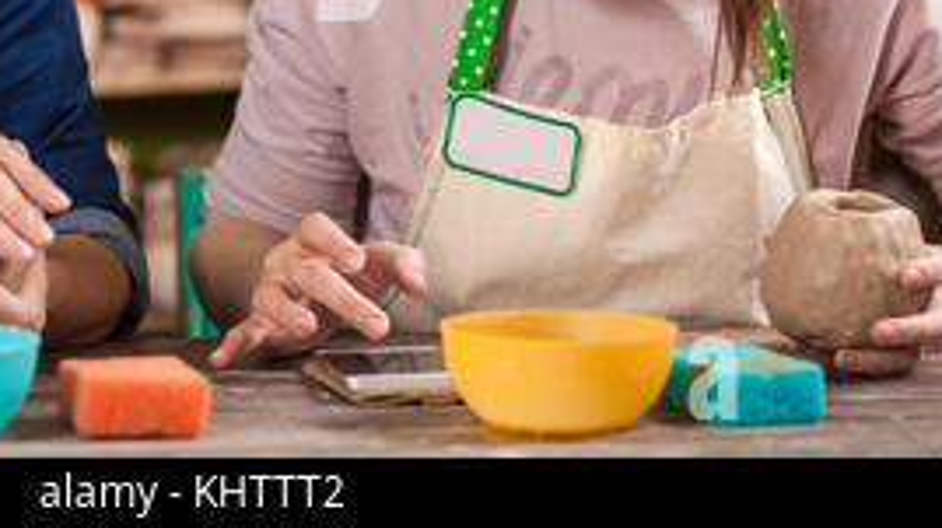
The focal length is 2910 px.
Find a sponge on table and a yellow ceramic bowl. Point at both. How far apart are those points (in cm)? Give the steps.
Sponge on table: at (744, 386), depth ≈ 159.5 cm
Yellow ceramic bowl: at (558, 368), depth ≈ 153.4 cm
Difference in the image plane ≈ 11.1 cm
Depth difference = 159.5 - 153.4 = 6.1 cm
Straight-line distance = √(difference in the image plane² + depth difference²) = √(11.1² + 6.1²) = 12.7 cm
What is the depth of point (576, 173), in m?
2.061
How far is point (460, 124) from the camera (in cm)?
208.8
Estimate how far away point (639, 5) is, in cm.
211.9
